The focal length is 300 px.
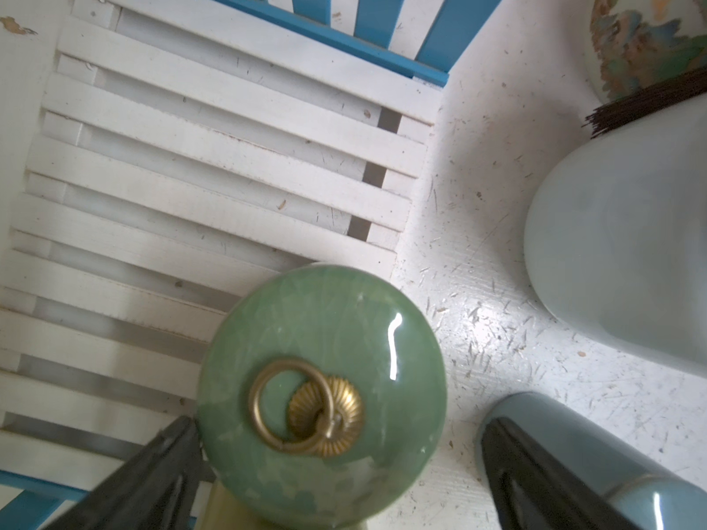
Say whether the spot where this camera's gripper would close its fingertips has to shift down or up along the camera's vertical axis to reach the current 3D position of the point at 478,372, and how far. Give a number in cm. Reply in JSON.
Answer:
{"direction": "down", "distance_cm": 1.9}

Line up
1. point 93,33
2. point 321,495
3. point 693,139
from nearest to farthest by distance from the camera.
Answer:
point 321,495 < point 693,139 < point 93,33

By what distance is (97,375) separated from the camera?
0.172 meters

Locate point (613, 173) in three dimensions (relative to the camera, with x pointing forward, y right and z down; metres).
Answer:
(0.140, 0.120, -0.040)

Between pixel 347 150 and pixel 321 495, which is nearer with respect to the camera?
pixel 321 495

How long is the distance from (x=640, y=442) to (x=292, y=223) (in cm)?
29.3

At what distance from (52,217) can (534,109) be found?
0.305m

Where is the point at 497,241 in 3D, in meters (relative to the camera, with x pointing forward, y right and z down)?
(0.203, 0.097, -0.015)

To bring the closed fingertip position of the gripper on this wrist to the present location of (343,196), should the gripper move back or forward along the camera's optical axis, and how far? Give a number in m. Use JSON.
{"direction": "forward", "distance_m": 0.082}

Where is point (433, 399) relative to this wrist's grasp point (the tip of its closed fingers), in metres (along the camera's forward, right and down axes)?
(0.001, 0.028, -0.010)

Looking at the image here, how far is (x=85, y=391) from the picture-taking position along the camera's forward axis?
17.1 cm

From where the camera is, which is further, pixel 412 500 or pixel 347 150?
pixel 412 500

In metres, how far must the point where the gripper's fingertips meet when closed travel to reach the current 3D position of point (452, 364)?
0.130

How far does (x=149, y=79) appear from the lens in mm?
163

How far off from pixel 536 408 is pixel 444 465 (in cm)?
7.1

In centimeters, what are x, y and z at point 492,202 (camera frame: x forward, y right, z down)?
(20.1, 9.3, -3.9)

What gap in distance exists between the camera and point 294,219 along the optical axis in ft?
0.578

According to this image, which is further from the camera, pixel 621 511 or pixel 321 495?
pixel 621 511

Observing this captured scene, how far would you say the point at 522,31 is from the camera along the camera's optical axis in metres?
0.198

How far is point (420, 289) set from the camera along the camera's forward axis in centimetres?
19.9

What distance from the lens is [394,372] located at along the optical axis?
3.51 inches

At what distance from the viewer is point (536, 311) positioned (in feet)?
0.688

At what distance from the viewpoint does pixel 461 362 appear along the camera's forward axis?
20.5 centimetres

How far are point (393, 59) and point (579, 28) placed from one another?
13.7 centimetres

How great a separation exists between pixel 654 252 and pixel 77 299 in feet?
0.925

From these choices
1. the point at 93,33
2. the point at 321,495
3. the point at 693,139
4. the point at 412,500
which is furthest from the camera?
the point at 412,500
